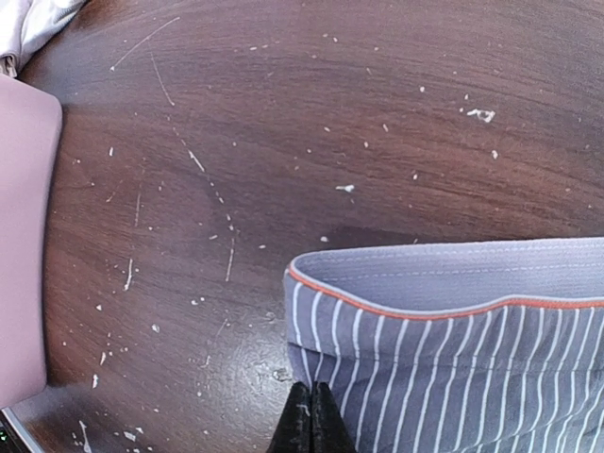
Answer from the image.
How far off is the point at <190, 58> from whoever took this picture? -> Approximately 0.126 m.
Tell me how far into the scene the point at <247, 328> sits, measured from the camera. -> Approximately 0.111 m.
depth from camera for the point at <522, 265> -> Approximately 0.079 m.
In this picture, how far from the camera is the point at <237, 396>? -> Approximately 0.111 m.
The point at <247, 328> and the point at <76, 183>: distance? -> Approximately 0.133 m.
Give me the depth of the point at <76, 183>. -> Approximately 0.151 m.
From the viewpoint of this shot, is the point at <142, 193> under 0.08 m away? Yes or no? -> No.
